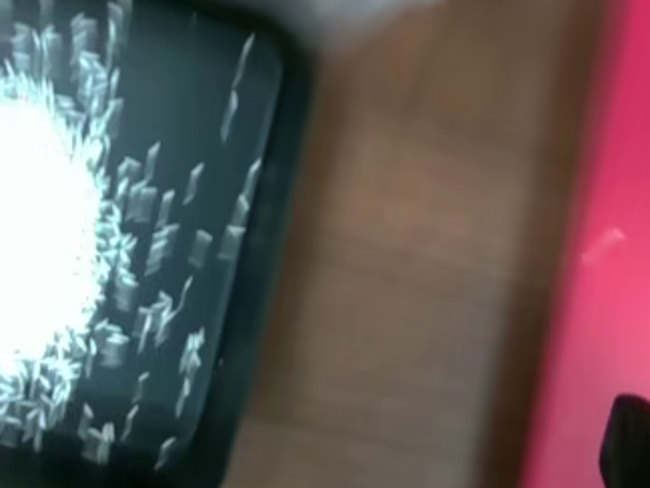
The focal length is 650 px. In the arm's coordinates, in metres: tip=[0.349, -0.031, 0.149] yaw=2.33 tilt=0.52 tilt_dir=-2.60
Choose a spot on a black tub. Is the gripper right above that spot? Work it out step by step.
Black tub: pixel (265, 239)
Spot straight below the gripper: (242, 306)
Gap right in the image ≈ 0.009 m
Gap up in the image ≈ 0.025 m
Image right, in the arm's axes = (cos(yaw), sin(yaw)) = (cos(2.33), sin(2.33)) = (-0.688, 0.725)
Image up, in the arm's axes = (-sin(yaw), cos(yaw)) = (-0.725, -0.688)
Move = gap right × image right + gap up × image up = 0.009 × (-0.688, 0.725) + 0.025 × (-0.725, -0.688) = (-0.024, -0.011) m
Target = tip + move = (0.349, -0.031) + (-0.024, -0.011) = (0.325, -0.042) m
Length of the move = √((-0.024)² + (-0.011)²) = 0.026 m
Lined up (within 0.02 m)? 0.026 ≥ 0.02, so no
